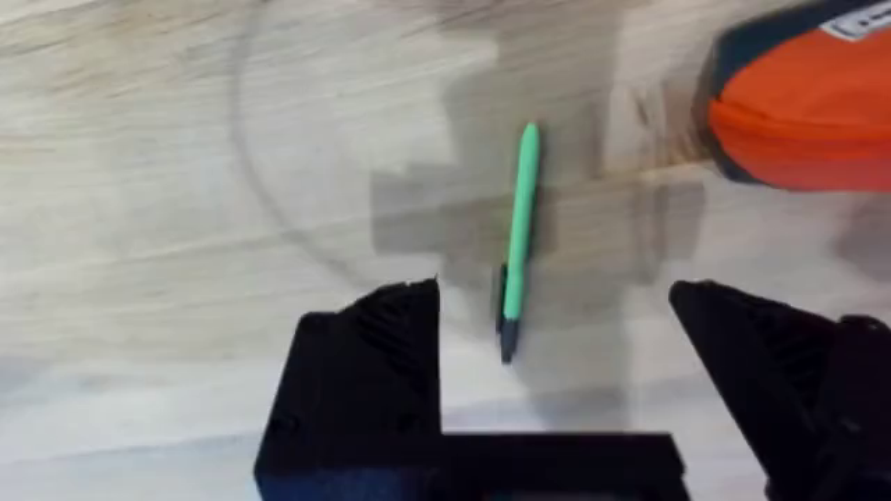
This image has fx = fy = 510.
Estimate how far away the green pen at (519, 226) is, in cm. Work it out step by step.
Actual span ~ 14.4 cm
Edge pixels: (502, 359), (534, 123)
Apparent span = sqrt((534 - 502)**2 + (359 - 123)**2) = 238 px
Distance from the camera = focal length * actual span / apparent span = 510 * 14.4 / 238 = 30.9 cm
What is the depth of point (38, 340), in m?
0.338
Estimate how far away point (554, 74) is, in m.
0.264
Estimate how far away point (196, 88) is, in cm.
27.5
